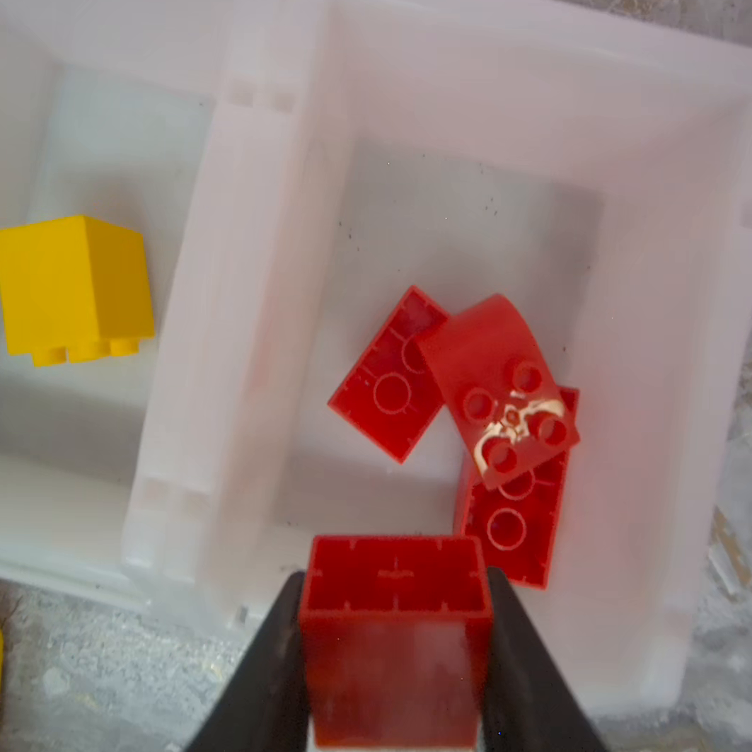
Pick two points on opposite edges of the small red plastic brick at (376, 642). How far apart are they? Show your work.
Real size ≈ 3.1 cm
Edge pixels: (302, 642), (489, 642)
Size in the image = 489 − 302 = 187 px
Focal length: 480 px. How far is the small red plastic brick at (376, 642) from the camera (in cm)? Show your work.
Distance = focal length × real size / size in the image = 480 × 3.1 / 187 = 8.0 cm
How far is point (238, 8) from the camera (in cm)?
11.0
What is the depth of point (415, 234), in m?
0.18
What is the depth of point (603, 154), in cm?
15.5
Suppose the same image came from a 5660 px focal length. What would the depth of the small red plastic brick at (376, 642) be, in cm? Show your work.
Distance = focal length × real size / size in the image = 5660 × 3.1 / 187 = 93.8 cm
